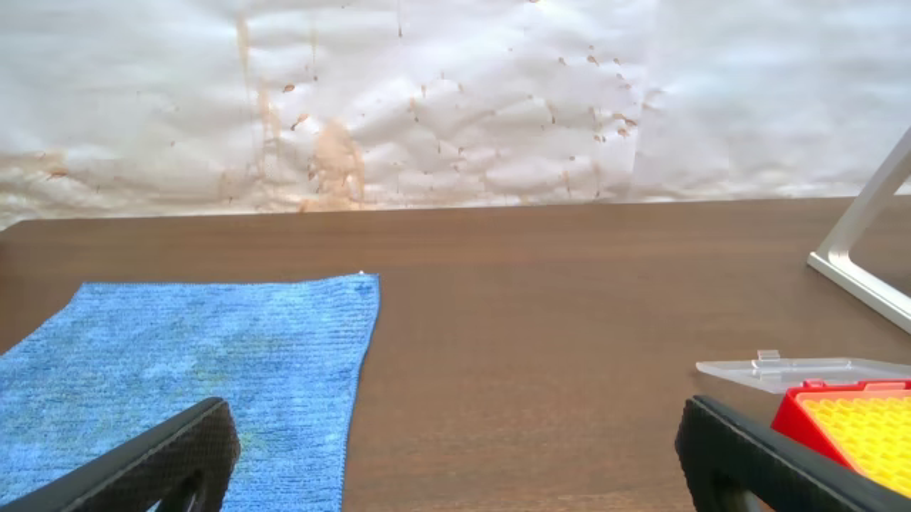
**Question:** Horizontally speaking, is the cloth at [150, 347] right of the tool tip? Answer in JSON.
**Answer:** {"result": false}

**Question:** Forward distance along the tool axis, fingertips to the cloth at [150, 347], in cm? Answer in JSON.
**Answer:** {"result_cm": 21.6}

